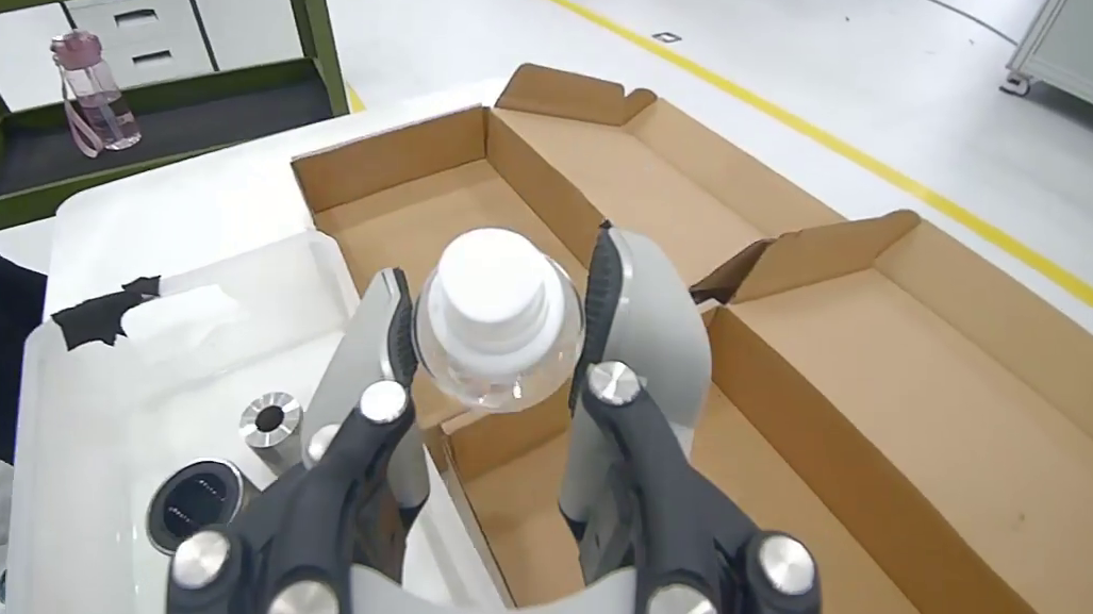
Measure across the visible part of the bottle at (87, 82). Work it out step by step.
Real span ≈ 21.1 cm
Edges: (69, 32), (112, 149)
Apparent span = √((112 - 69)² + (149 - 32)²) = 125 px
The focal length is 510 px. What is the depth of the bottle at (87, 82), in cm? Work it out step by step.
Distance from the camera = focal length · real span / apparent span = 510 · 21.1 / 125 = 86.1 cm
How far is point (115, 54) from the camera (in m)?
1.58
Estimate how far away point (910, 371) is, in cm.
33.8
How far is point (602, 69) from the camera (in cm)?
210.3
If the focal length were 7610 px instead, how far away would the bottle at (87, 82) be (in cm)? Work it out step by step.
Distance from the camera = focal length · real span / apparent span = 7610 · 21.1 / 125 = 1284.6 cm
